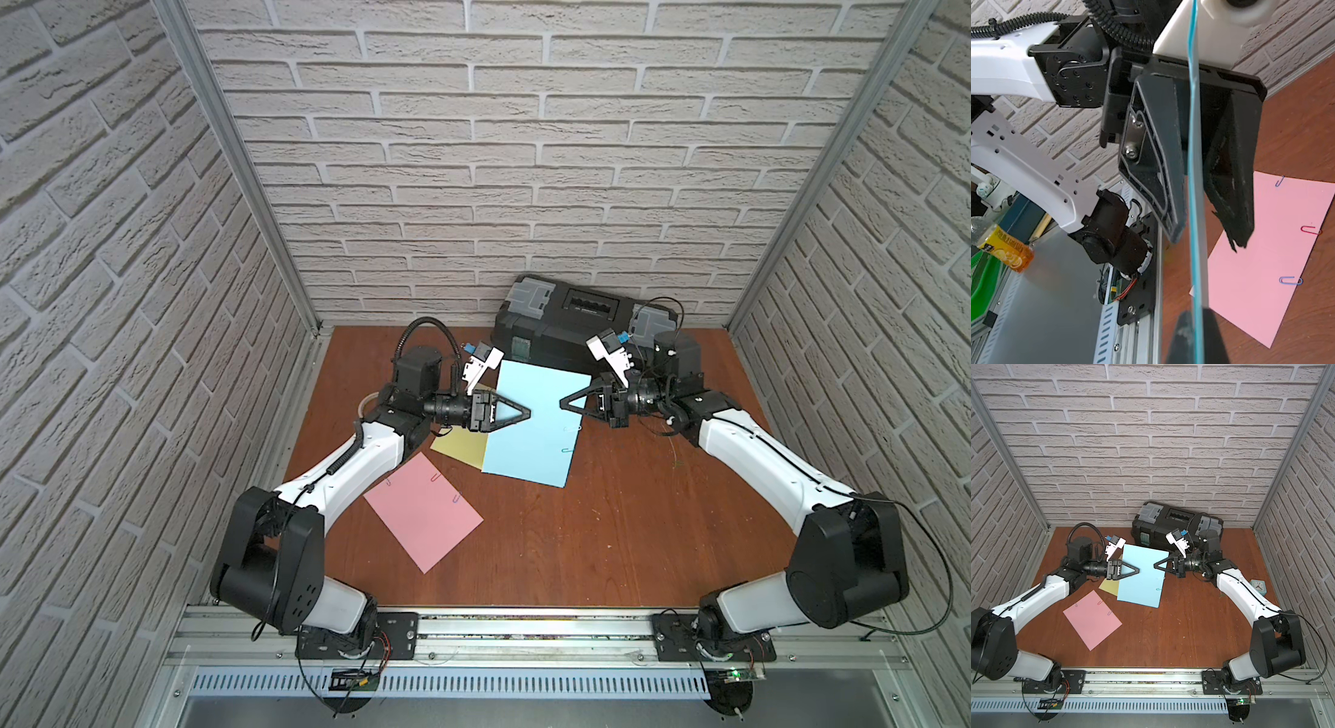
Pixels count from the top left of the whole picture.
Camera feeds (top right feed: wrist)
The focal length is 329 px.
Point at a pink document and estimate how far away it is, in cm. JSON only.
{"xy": [1268, 256], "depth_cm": 43.4}
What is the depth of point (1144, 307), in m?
0.505
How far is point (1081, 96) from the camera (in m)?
0.283
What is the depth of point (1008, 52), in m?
0.295
